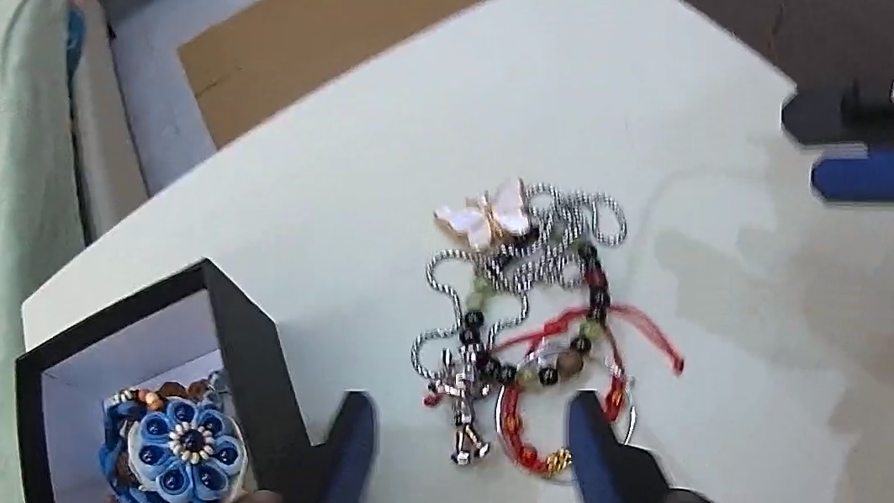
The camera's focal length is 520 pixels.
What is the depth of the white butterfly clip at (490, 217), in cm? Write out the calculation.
Real size ~ 3.3 cm
Endpoints: (451, 232), (526, 205)
Size in pixels = sqrt((526 - 451)**2 + (232 - 205)**2) = 80 px
Depth = focal length * real size / size in pixels = 520 * 3.3 / 80 = 21.4 cm
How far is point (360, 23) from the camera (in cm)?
96.2
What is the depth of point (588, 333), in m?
0.187
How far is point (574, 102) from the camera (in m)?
0.240
